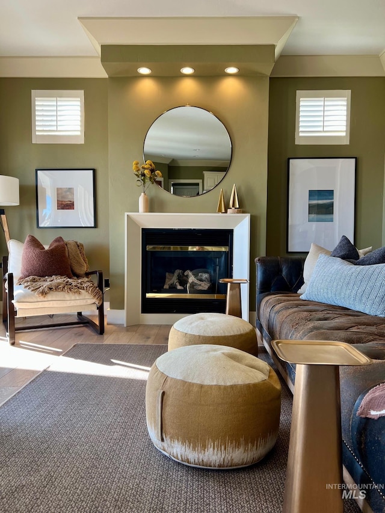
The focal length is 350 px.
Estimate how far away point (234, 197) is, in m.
3.63
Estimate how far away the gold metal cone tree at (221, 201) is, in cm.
365.6
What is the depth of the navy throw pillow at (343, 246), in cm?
254.9
